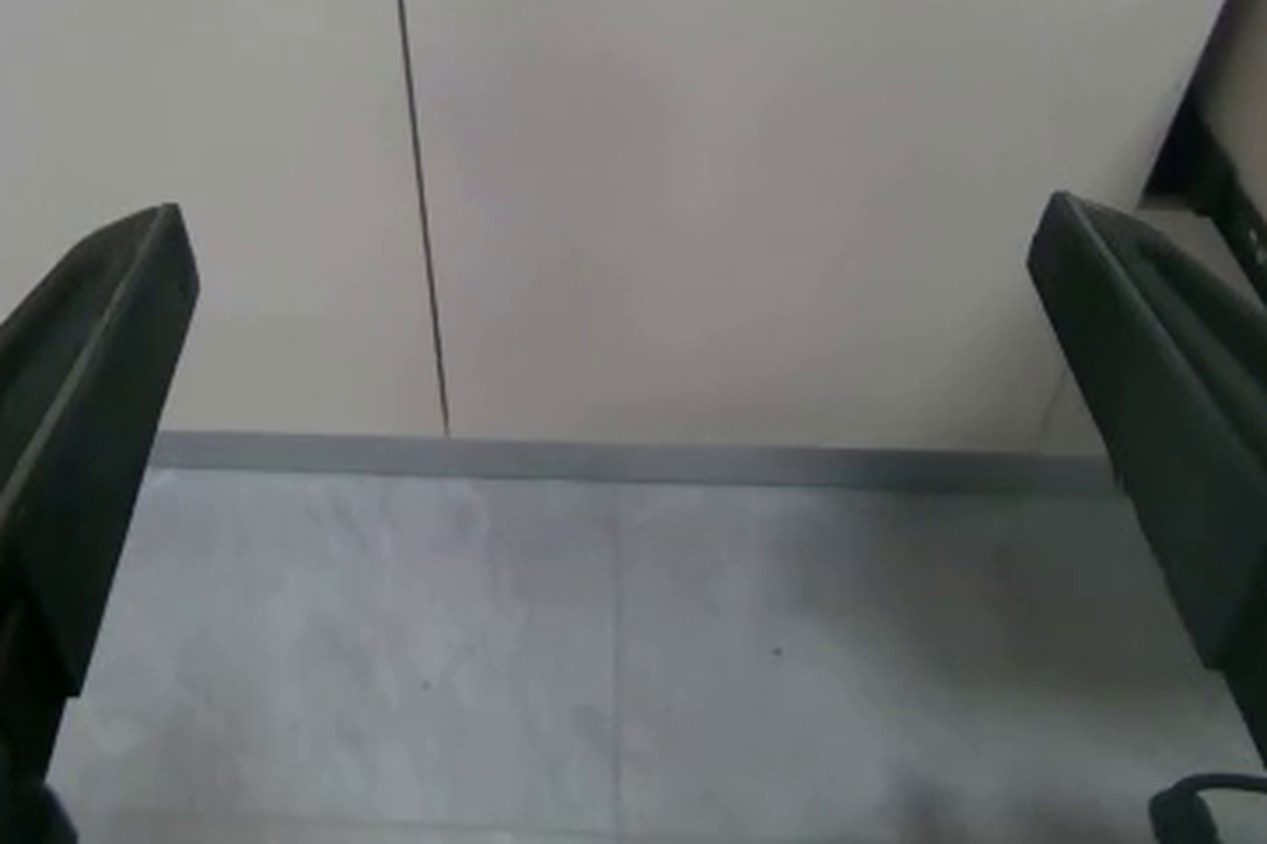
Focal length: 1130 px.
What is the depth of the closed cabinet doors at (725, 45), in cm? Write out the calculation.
True size ≈ 40.4 cm
Edges: (411, 45), (1198, 45)
Apparent size = 1198 - 411 = 787 px
Depth = focal length · true size / apparent size = 1130 · 40.4 / 787 = 58.0 cm
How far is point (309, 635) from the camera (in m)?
0.82
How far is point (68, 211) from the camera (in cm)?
67.1
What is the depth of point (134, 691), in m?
0.79
